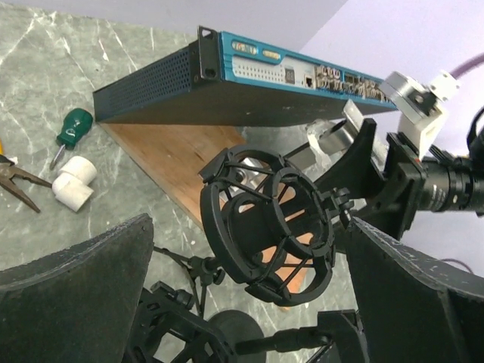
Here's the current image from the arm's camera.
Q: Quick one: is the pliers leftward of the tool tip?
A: yes
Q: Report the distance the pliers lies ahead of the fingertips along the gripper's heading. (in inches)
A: 6.5
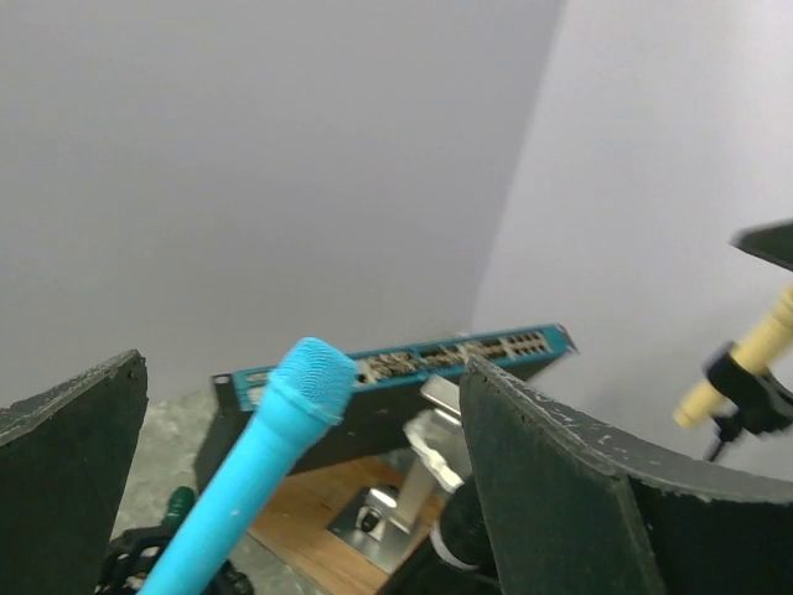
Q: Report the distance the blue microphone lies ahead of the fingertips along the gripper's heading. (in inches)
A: 2.6
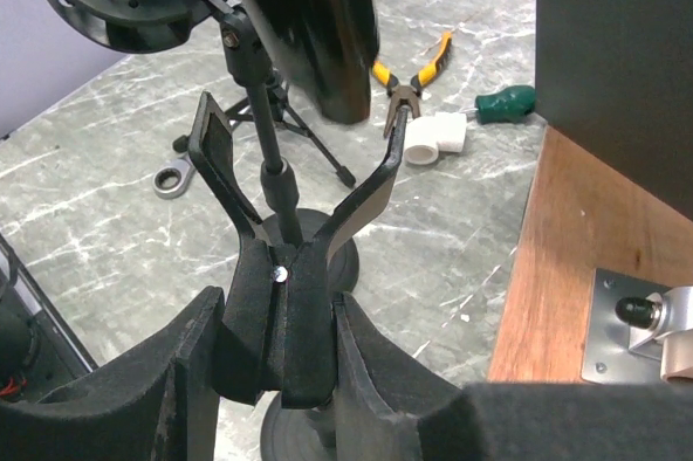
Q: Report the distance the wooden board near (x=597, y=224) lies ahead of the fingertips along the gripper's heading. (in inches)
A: 8.6
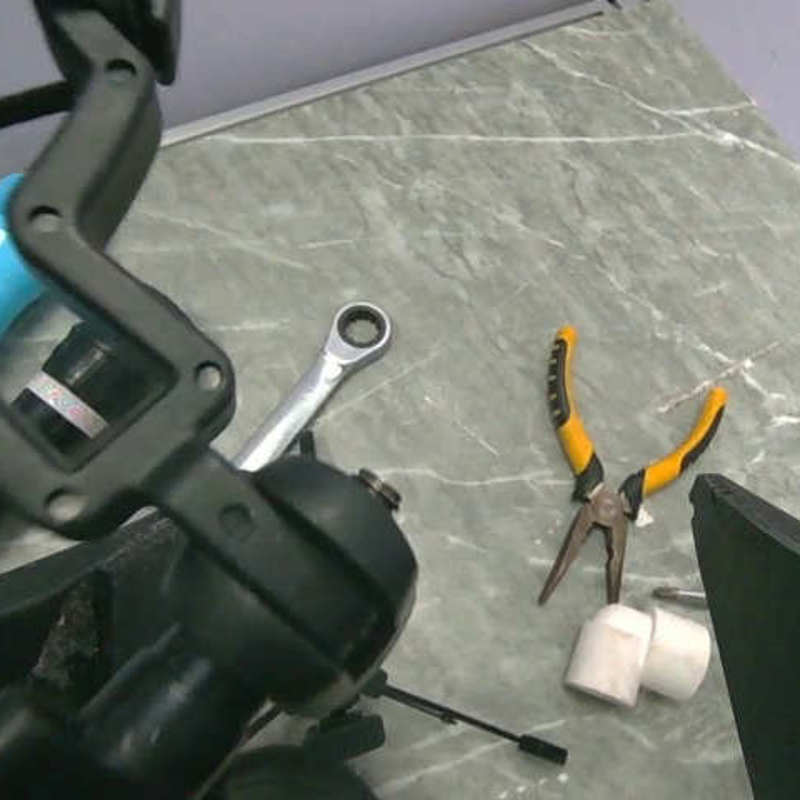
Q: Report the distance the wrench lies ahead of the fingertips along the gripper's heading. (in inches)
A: 7.3
